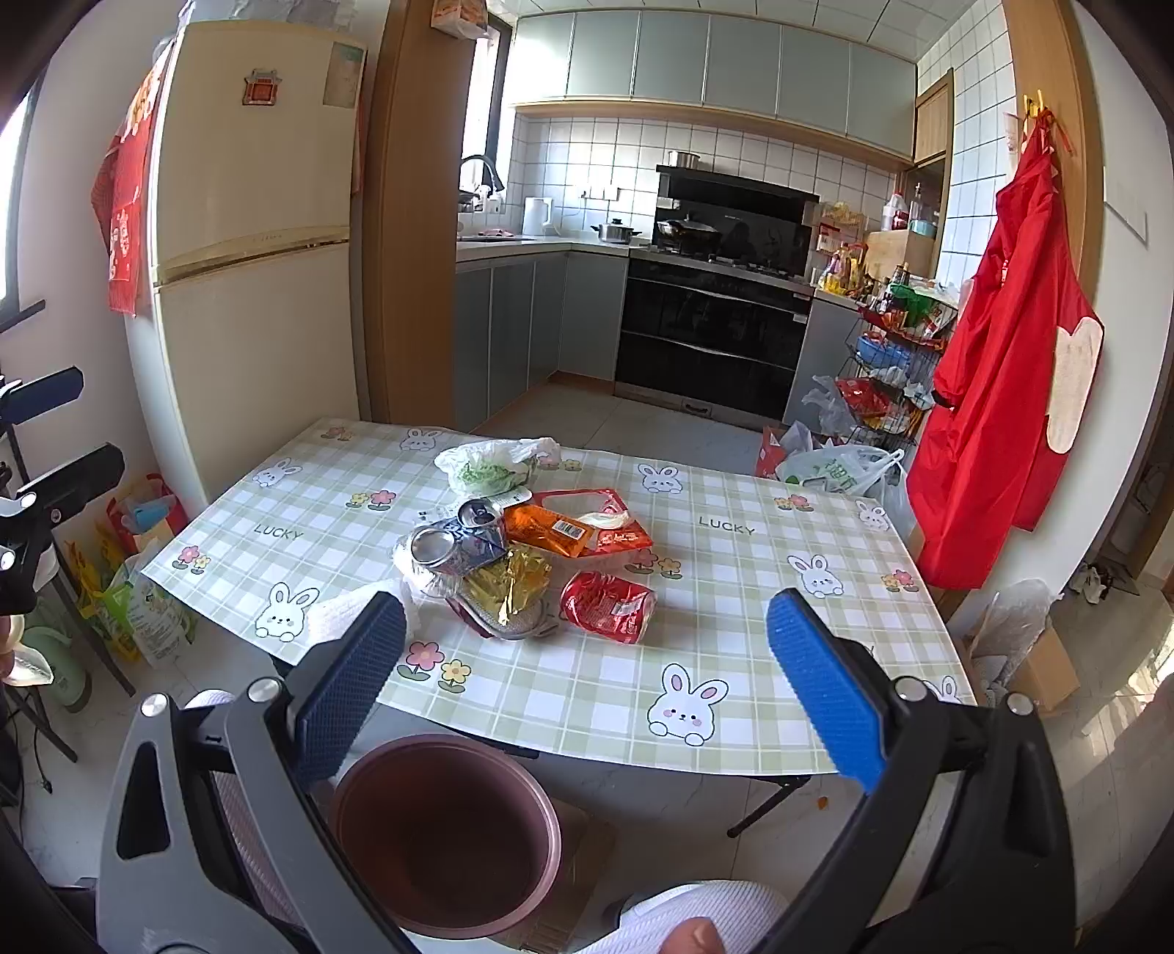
[request] Depth comparison between the crumpled white plastic bag located at (494, 465) and the red crumpled wrapper located at (608, 605): which is farther?
(a) the crumpled white plastic bag
(b) the red crumpled wrapper
[reply] (a) the crumpled white plastic bag
[request] Depth comparison between the red-and-white pack located at (608, 521) and the crinkled gold foil wrapper located at (513, 583): which is farther?
(a) the crinkled gold foil wrapper
(b) the red-and-white pack
[reply] (b) the red-and-white pack
[request] Depth comparison between the cream fridge located at (249, 220) and the brownish-pink bin located at (441, 836): which is farther?
(a) the brownish-pink bin
(b) the cream fridge
[reply] (b) the cream fridge
